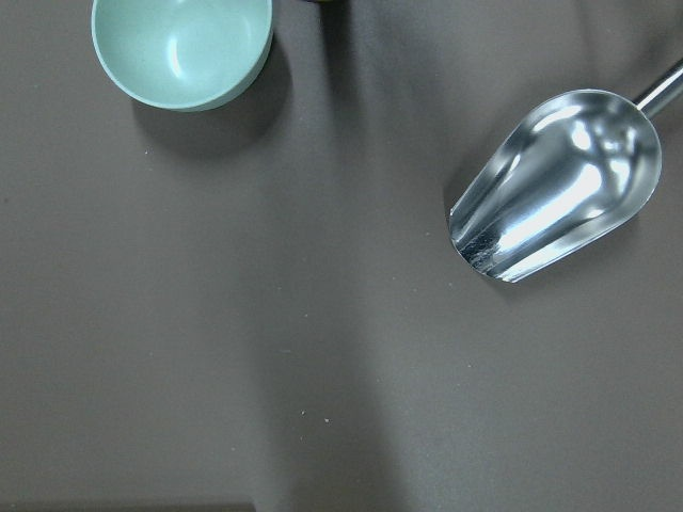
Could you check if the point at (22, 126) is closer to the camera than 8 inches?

no

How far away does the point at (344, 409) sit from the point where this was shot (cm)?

Estimated at 38.1 centimetres.

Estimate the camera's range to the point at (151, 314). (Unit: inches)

Around 15.8 inches.

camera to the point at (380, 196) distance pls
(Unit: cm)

Maybe 38.2 centimetres.

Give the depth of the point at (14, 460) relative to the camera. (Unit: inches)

Somewhere near 16.3 inches.

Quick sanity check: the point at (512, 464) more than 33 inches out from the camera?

no

